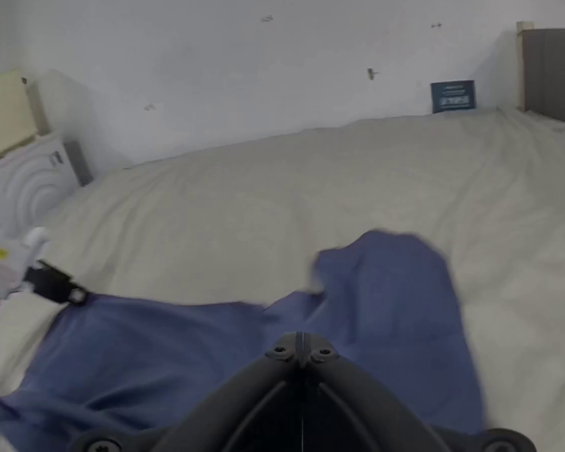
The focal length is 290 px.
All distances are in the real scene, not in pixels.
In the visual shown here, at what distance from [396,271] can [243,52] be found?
1016 mm

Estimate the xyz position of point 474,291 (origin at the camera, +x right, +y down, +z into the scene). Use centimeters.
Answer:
(20.4, 7.4, 25.8)

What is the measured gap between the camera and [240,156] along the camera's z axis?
90.3 centimetres

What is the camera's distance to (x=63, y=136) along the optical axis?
139.0 centimetres

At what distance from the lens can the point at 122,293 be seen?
0.417 metres

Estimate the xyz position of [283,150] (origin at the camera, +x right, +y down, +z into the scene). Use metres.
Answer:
(0.001, -0.228, 0.853)

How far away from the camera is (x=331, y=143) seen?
2.637ft

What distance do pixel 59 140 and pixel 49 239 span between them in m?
0.868

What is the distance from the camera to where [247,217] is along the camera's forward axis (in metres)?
0.531

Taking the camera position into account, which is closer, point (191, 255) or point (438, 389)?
point (438, 389)

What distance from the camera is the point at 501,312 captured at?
0.227 m

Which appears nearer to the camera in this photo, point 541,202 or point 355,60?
point 541,202

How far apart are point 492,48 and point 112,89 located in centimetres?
168.6

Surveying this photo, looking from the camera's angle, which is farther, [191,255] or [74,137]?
[74,137]

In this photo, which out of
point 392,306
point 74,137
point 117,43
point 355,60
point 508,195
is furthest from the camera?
point 74,137

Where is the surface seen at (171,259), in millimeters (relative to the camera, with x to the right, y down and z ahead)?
(-190, 59, 470)

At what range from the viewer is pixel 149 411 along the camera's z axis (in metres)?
0.231

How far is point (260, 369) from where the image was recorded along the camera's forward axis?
3.33 inches

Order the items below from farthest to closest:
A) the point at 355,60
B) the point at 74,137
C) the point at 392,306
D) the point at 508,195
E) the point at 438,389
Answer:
the point at 74,137
the point at 355,60
the point at 508,195
the point at 392,306
the point at 438,389

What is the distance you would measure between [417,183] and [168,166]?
0.911 m

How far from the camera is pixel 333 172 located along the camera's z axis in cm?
61.2

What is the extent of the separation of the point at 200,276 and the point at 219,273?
3.0cm

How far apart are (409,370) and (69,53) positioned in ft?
6.104
